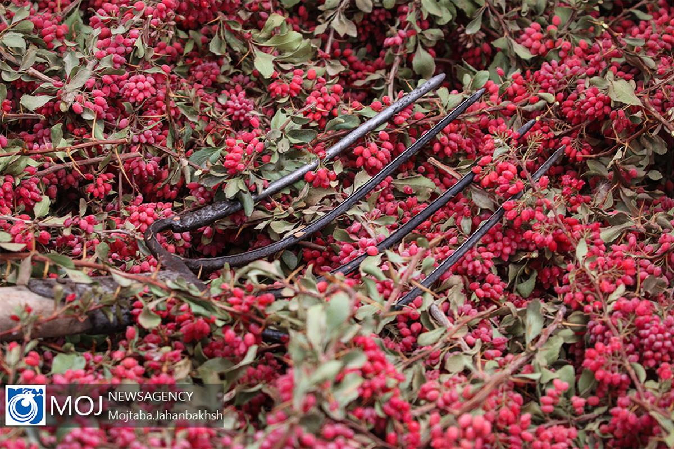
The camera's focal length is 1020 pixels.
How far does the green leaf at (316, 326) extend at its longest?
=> 1.2 inches
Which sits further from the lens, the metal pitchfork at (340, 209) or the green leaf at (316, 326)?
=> the metal pitchfork
